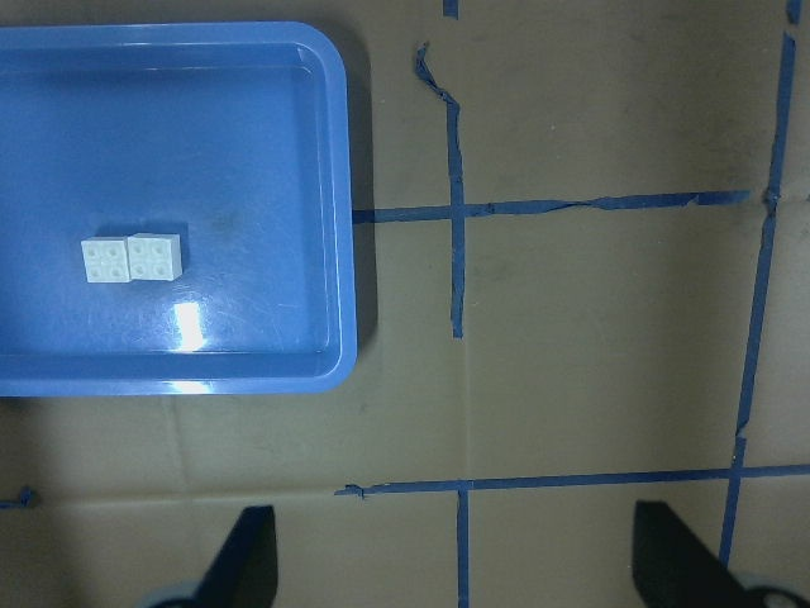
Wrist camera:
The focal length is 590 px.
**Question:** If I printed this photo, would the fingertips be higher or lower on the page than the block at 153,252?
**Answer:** In the photo, the fingertips appear lower than the block at 153,252.

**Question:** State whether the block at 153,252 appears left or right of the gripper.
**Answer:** Left for the block at 153,252.

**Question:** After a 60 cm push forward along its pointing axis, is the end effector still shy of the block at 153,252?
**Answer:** No

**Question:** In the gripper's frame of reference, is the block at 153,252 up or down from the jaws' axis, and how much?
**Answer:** The block at 153,252 is 7.1 cm up.

